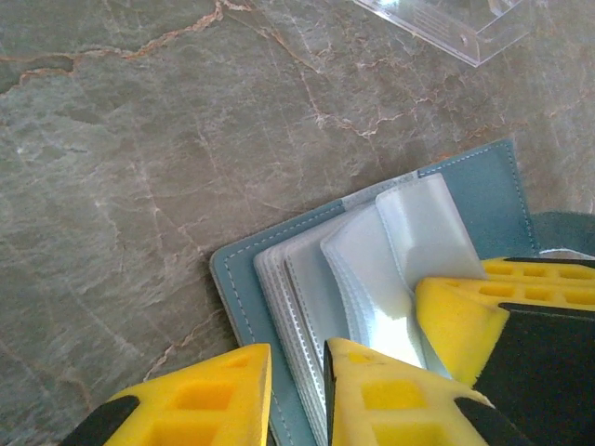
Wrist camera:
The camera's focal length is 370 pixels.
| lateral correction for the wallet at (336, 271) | right |
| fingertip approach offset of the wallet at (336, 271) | 0.030 metres |
